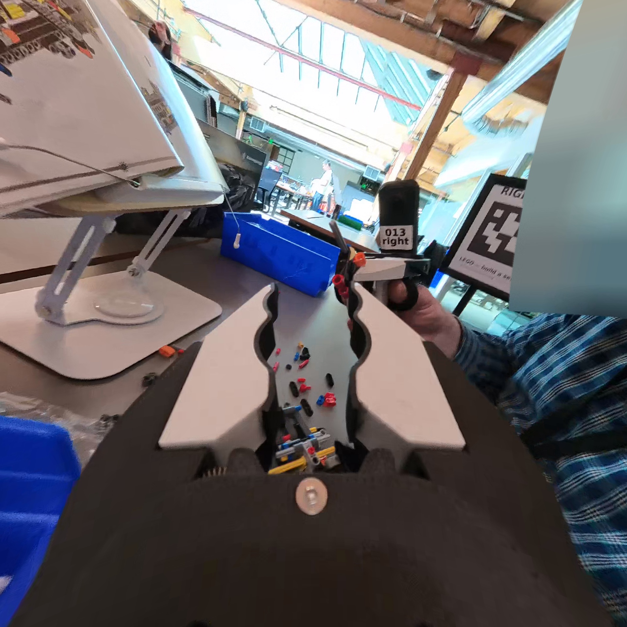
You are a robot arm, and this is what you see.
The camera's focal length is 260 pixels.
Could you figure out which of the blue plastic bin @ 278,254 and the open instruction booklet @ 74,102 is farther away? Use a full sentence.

In this photo, of the blue plastic bin @ 278,254 and the open instruction booklet @ 74,102, the more distant one is the blue plastic bin.

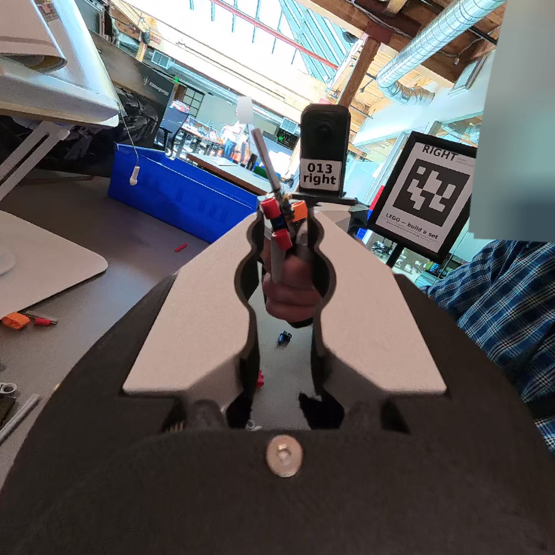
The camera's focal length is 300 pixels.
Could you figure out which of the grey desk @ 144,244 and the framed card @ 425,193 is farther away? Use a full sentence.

In this photo, of the grey desk @ 144,244 and the framed card @ 425,193, the more distant one is the framed card.

